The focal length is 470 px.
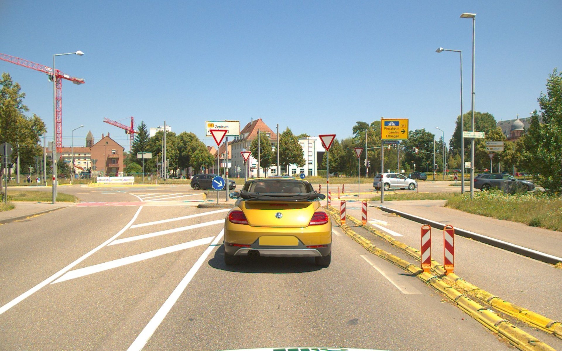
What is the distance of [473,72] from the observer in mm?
20831

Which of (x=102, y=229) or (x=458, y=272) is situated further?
(x=102, y=229)

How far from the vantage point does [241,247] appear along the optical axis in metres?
7.16

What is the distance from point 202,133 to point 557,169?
706 inches

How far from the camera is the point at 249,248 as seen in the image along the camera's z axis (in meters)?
7.14

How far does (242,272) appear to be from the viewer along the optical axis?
23.9 ft

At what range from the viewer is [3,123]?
34965 mm

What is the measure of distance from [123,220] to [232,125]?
1028 cm

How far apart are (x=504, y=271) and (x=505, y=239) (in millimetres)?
3361

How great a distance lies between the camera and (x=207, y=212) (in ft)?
60.0

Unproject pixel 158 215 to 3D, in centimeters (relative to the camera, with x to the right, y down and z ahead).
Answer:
(-488, 156, 1817)

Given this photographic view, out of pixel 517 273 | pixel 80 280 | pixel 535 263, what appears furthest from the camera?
pixel 535 263

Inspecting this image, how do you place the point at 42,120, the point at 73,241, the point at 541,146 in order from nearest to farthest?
the point at 73,241
the point at 541,146
the point at 42,120

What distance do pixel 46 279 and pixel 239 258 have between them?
115 inches

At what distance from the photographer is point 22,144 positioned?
120 ft

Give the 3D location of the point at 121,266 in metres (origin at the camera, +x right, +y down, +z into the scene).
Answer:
(-2.76, 1.51, 7.95)

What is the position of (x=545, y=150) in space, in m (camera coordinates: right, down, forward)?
(12.81, -1.06, 23.32)

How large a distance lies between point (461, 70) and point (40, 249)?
2987 cm

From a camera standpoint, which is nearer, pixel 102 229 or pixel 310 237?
pixel 310 237

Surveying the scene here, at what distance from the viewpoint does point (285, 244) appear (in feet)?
23.4

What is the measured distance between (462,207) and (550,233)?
764cm

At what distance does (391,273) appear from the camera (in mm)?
7516

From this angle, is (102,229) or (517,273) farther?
(102,229)
